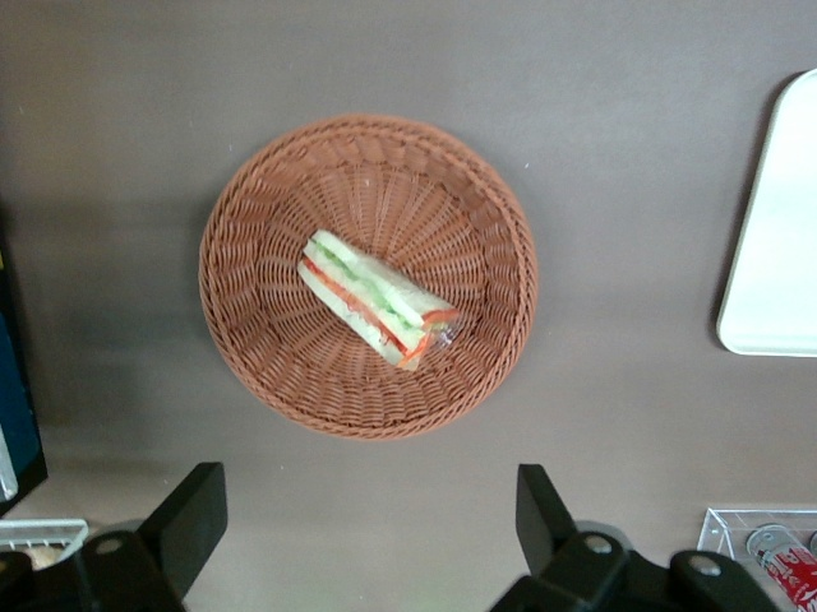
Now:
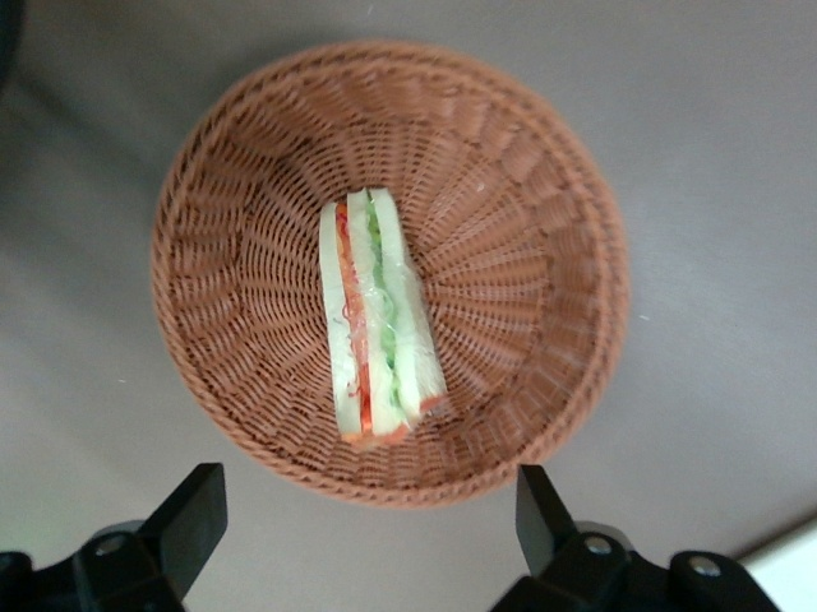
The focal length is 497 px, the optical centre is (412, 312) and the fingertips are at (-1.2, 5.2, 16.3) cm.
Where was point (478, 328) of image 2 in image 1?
[437, 257]
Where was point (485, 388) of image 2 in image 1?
[476, 287]
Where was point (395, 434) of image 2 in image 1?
[421, 342]
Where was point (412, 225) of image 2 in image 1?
[351, 234]
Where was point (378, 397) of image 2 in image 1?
[398, 332]
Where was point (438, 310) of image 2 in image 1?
[407, 267]
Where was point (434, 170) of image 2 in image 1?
[335, 196]
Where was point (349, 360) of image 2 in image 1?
[370, 328]
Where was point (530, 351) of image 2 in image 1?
[479, 244]
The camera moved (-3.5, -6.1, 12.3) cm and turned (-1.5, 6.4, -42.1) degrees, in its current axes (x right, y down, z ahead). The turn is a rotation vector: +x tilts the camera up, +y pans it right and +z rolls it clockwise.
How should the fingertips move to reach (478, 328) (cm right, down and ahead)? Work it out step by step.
In image 1: (437, 257)
Lens distortion: small
Without the rotation = (437, 257) rotated by (1.5, -6.4, 42.1) degrees = (421, 257)
Disparity in y = 257 - 328 = -71 px
Pixels from centre = 257 - 312 = -55 px
Depth = (focal length · move down - pixels from centre · move ahead) / disparity = (497 · (-6.1) - (-55) · 12.3) / (-71) = (-3031.7 - (-676.5)) / (-71) = -2355.2 / (-71) = 33.2 cm
Right of the camera = (x - centre x) · depth / focal length = (478 - 412) · 33.2 / 497 = 4.4 cm
Down from the camera = (y - centre y) · depth / focal length = (328 - 312) · 33.2 / 497 = 1.1 cm
From the fingertips = (right, down, depth) - fingertips = (4.4, 1.1, 33.2) - (-1.2, 5.2, 16.3) = (5.6, -4.1, 16.9) cm
Between the fingers? no
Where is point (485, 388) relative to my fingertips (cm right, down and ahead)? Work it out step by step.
In image 1: (476, 287)
Lens distortion: small
Without the rotation = (476, 287) rotated by (1.5, -6.4, 42.1) degrees = (430, 305)
Disparity in y = 305 - 388 = -83 px
Pixels from centre = 305 - 312 = -7 px
Depth = (focal length · move down - pixels from centre · move ahead) / disparity = (497 · (-6.1) - (-7) · 12.3) / (-83) = (-3031.7 - (-86.1)) / (-83) = -2945.6 / (-83) = 35.5 cm
Right of the camera = (x - centre x) · depth / focal length = (485 - 412) · 35.5 / 497 = 5.2 cm
Down from the camera = (y - centre y) · depth / focal length = (388 - 312) · 35.5 / 497 = 5.4 cm
From the fingertips = (right, down, depth) - fingertips = (5.2, 5.4, 35.5) - (-1.2, 5.2, 16.3) = (6.4, 0.2, 19.2) cm
Between the fingers? no
